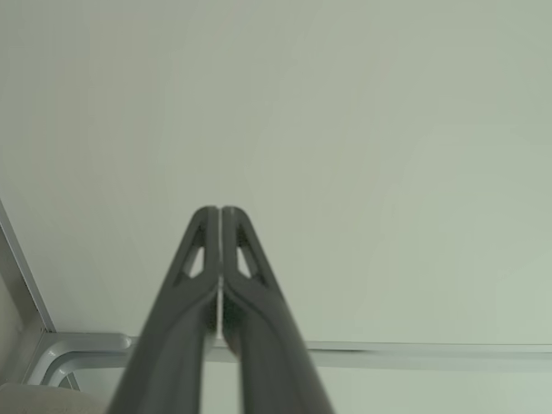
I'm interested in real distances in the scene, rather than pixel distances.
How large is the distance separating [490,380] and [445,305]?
0.714 feet

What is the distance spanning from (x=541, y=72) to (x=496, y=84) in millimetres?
50

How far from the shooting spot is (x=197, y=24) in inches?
21.09

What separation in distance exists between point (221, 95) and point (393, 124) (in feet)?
0.76

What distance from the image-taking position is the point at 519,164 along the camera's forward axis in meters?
0.65

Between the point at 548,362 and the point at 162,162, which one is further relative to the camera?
the point at 548,362

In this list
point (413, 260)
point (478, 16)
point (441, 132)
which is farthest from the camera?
point (413, 260)

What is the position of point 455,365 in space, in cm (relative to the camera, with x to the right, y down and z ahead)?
(33.0, 29.4, 88.2)

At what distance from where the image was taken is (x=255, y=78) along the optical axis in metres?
0.58

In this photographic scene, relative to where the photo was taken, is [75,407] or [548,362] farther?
[548,362]

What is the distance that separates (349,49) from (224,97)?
169 mm

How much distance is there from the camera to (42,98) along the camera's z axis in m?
0.58

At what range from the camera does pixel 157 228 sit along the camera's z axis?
717 mm

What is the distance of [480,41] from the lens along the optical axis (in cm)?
55.2

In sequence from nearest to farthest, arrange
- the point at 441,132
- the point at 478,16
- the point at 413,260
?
1. the point at 478,16
2. the point at 441,132
3. the point at 413,260

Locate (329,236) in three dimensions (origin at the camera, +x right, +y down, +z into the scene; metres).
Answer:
(0.084, 0.046, 0.731)

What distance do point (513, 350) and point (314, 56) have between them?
665mm

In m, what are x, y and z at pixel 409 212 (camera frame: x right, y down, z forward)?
(0.197, 0.008, 0.700)

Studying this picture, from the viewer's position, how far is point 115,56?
1.814ft

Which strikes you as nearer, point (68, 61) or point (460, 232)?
point (68, 61)

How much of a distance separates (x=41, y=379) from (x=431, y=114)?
87.7 cm

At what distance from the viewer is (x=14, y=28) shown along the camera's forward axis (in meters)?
0.52

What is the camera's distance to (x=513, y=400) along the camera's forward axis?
37.03 inches
